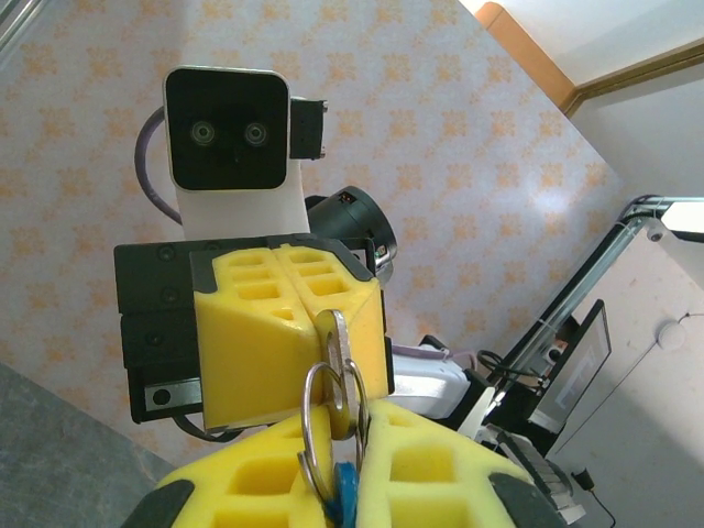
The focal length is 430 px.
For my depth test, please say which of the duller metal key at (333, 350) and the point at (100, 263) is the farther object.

point at (100, 263)

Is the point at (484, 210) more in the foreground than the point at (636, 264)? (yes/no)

yes

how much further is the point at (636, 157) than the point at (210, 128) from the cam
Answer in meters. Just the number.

1.85

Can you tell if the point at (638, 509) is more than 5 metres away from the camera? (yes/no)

no

